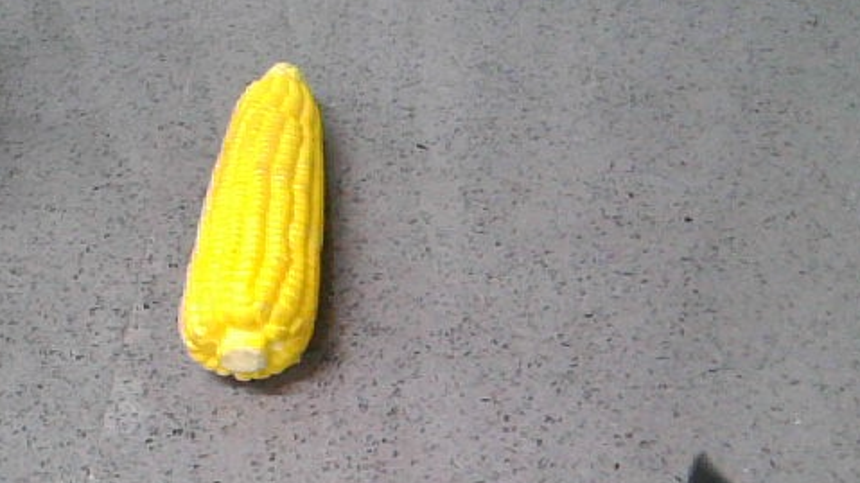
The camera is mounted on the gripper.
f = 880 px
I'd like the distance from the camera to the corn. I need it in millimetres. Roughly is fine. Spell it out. three hundred nineteen millimetres
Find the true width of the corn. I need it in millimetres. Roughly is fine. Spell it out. forty-eight millimetres
